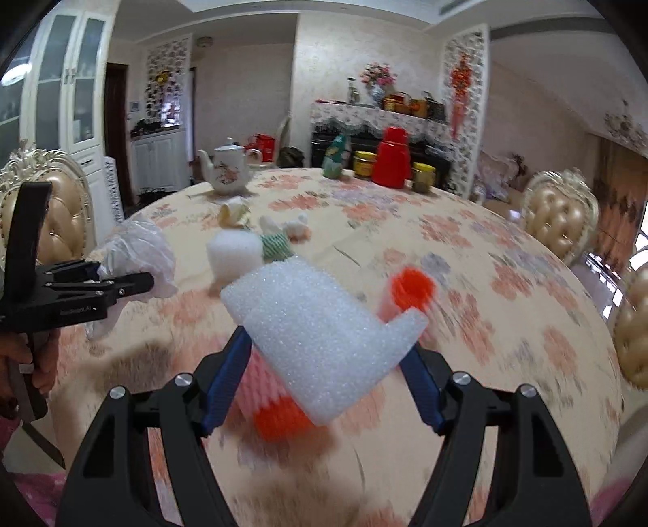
Pixel <391, 100> sits two hundred twenty-four centimetres from the camera.
Going straight from pixel <495, 112> to pixel <418, 133> covers one hundred sixty-one centimetres.
Going straight from pixel <351, 288> to pixel <303, 145> covers two hundred seventy centimetres.
Between pixel <428, 431> and pixel <418, 133>, the nearer to the camera turns out to be pixel <428, 431>.
Checking pixel <351, 288> against pixel <495, 112>, the farther from the camera turns out to be pixel <495, 112>.
Comparing pixel <303, 145> with pixel <329, 425>, the object at greater depth is pixel <303, 145>.
